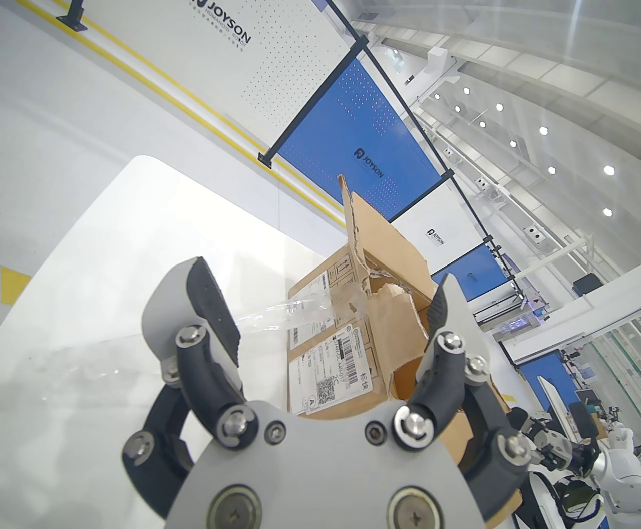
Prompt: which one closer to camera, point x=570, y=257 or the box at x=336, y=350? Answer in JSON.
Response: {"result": "box at x=336, y=350"}

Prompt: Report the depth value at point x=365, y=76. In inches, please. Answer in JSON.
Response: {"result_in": 67.4}

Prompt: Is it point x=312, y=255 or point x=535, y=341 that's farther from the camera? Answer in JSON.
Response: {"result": "point x=535, y=341"}

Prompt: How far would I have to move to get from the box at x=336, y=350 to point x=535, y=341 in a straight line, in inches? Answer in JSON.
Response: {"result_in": 243.9}

